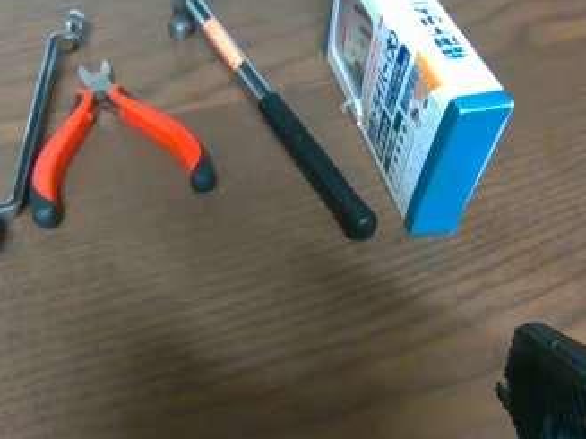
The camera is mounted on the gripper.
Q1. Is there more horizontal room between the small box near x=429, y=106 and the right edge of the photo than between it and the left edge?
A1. no

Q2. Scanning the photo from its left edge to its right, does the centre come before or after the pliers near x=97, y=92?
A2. after

